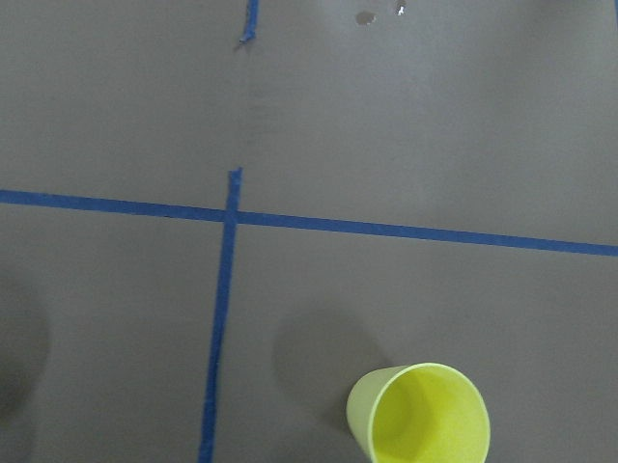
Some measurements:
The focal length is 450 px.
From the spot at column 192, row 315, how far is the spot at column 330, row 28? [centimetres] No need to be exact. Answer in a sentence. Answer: The estimated distance from the spot at column 330, row 28 to the spot at column 192, row 315 is 28 centimeters.
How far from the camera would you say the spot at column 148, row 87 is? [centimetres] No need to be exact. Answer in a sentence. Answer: The estimated depth of the spot at column 148, row 87 from the camera is 36 centimeters.
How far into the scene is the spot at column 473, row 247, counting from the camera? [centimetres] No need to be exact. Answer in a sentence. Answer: The spot at column 473, row 247 sits 38 centimeters from the camera.
